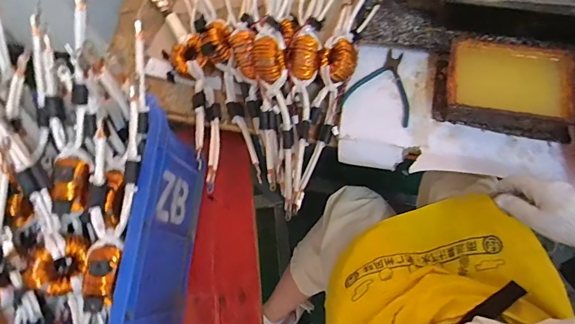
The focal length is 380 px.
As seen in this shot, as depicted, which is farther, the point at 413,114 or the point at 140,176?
the point at 413,114

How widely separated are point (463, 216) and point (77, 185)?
0.579 metres

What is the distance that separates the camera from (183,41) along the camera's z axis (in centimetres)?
74.8

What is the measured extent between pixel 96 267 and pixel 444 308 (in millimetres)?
445

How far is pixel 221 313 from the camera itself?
675 millimetres

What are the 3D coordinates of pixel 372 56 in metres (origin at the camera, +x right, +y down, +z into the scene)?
(0.161, -0.197, 0.689)

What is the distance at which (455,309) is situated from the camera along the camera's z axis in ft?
1.561

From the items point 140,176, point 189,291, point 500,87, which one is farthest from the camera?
point 189,291

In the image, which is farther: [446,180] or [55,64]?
[446,180]

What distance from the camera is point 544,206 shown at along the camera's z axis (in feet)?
1.383

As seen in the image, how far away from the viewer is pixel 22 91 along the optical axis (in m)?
0.580

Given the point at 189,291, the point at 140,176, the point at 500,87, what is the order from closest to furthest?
the point at 140,176
the point at 500,87
the point at 189,291

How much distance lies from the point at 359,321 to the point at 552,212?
31.2 cm

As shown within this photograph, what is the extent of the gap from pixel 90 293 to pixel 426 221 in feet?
1.640

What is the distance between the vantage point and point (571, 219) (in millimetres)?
399

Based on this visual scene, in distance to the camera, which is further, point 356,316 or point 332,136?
point 332,136

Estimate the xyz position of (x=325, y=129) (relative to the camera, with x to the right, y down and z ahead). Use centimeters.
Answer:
(7.1, -5.8, 67.9)

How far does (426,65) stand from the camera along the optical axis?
0.670m

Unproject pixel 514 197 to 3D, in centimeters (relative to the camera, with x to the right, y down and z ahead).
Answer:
(29.7, 4.7, 45.6)

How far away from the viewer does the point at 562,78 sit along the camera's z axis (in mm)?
552

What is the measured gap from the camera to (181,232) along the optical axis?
2.289ft

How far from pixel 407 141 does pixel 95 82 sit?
47.1 centimetres

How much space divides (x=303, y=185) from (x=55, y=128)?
36.5 centimetres
